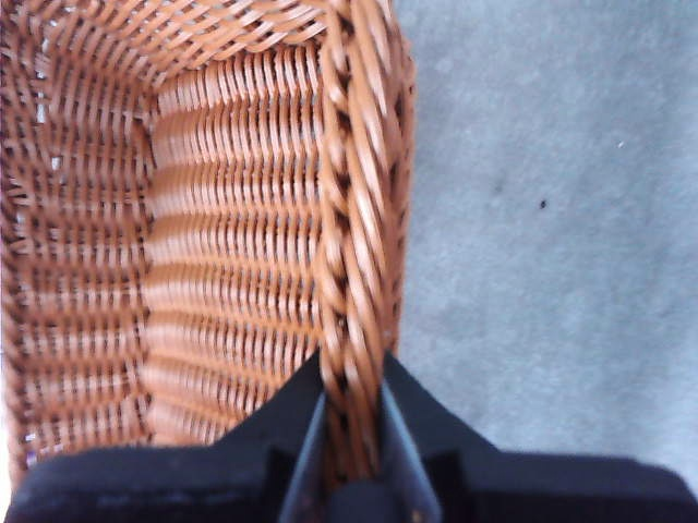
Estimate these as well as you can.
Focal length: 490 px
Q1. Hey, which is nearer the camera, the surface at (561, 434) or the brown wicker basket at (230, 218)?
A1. the brown wicker basket at (230, 218)

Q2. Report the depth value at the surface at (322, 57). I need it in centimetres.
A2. 10 centimetres

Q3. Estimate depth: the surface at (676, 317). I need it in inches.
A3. 9 inches

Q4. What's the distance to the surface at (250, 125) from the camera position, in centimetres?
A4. 19 centimetres

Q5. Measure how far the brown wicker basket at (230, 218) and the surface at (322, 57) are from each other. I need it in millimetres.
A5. 100 millimetres

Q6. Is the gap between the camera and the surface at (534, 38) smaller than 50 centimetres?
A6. yes

